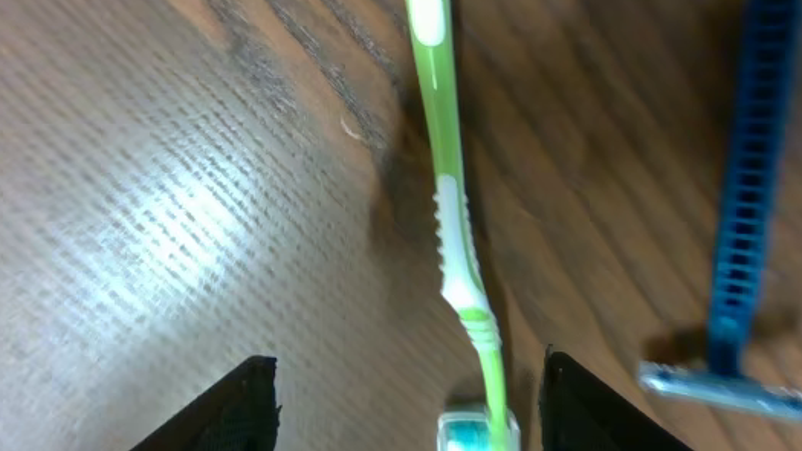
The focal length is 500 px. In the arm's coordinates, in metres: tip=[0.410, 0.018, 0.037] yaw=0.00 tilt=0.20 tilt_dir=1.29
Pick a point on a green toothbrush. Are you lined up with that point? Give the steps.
Green toothbrush: pixel (440, 78)
Going straight down, the gripper lands at: (385, 277)
Error right in the picture: about 0.013 m
Error up in the picture: about 0.055 m
Picture right, in the arm's axes = (cos(yaw), sin(yaw)) = (cos(0.00), sin(0.00)) = (1.000, 0.000)
Picture up, in the arm's axes = (-sin(yaw), cos(yaw)) = (0.000, 1.000)
Move = error right * picture right + error up * picture up = 0.013 * (1.000, 0.000) + 0.055 * (0.000, 1.000) = (0.013, 0.055) m
New position = tip + move = (0.410, 0.018) + (0.013, 0.055) = (0.423, 0.073) m
Length of the move = sqrt(0.013^2 + 0.055^2) = 0.057 m
Lined up (within 0.02 m)? 0.057 >= 0.02, so no
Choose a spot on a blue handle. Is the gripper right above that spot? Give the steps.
Blue handle: pixel (776, 14)
Going straight down, the gripper lands at: (385, 277)
Error right in the picture: about 0.092 m
Error up in the picture: about 0.072 m
Picture right, in the arm's axes = (cos(yaw), sin(yaw)) = (cos(0.00), sin(0.00)) = (1.000, 0.000)
Picture up, in the arm's axes = (-sin(yaw), cos(yaw)) = (0.000, 1.000)
Move = error right * picture right + error up * picture up = 0.092 * (1.000, 0.000) + 0.072 * (0.000, 1.000) = (0.092, 0.072) m
New position = tip + move = (0.410, 0.018) + (0.092, 0.072) = (0.502, 0.090) m
Length of the move = sqrt(0.092^2 + 0.072^2) = 0.117 m
Lined up (within 0.02 m)? 0.117 >= 0.02, so no
